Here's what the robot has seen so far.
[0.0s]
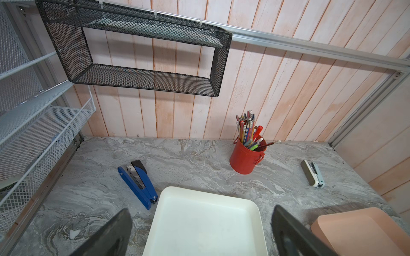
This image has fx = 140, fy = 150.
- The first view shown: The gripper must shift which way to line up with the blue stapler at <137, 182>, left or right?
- left
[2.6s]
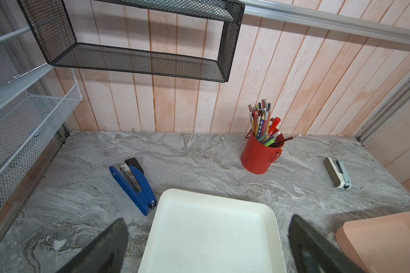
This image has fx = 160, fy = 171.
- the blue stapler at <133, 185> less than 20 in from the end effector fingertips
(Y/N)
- Y
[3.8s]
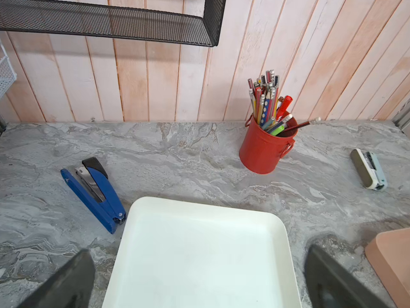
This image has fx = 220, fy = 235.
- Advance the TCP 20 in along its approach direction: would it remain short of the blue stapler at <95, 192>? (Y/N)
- N
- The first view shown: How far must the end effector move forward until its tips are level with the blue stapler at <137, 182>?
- approx. 9.4 in
